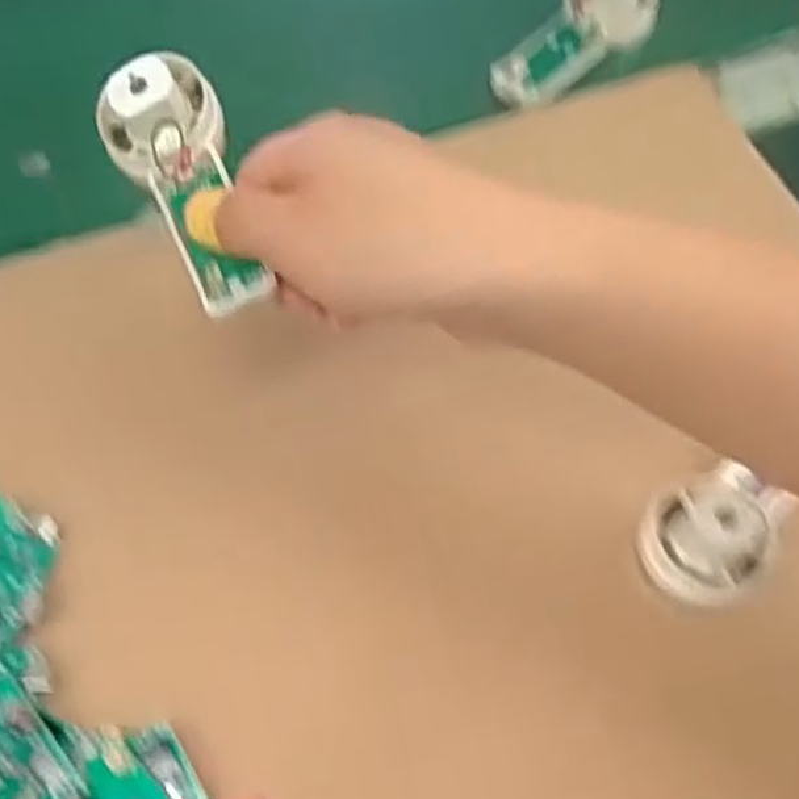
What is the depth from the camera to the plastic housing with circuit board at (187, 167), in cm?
33.1
